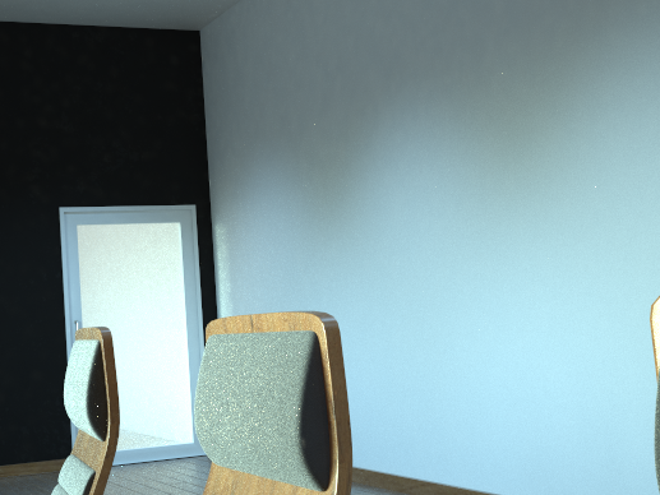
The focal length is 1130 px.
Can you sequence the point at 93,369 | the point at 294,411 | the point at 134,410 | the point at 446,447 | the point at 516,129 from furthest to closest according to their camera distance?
the point at 134,410, the point at 446,447, the point at 516,129, the point at 93,369, the point at 294,411

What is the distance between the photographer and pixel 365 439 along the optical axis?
749 centimetres

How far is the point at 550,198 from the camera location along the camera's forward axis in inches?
225

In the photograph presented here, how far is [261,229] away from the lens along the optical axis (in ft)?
29.2

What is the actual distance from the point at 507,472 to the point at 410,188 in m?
1.81

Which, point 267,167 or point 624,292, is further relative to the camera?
point 267,167

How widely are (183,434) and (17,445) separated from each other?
1.42m

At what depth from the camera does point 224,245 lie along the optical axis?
961 centimetres

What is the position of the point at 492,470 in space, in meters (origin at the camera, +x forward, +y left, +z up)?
(6.22, -0.88, -1.22)

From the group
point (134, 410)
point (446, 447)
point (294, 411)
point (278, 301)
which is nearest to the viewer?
point (294, 411)

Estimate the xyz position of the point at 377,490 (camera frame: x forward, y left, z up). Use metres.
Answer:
(7.18, -0.30, -1.54)

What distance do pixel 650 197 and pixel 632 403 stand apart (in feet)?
3.10

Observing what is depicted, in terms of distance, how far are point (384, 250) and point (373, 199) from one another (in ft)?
1.16

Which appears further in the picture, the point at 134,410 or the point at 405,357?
the point at 134,410

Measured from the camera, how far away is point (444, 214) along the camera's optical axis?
6.56m

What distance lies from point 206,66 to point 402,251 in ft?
11.9

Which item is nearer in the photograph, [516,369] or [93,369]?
[93,369]

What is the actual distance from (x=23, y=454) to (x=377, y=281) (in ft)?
11.6

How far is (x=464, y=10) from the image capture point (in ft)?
20.8

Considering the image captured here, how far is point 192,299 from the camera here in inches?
382

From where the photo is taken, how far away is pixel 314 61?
7979mm

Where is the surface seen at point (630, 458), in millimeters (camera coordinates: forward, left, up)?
(5260, -1368, -967)

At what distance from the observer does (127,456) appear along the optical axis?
9.33m
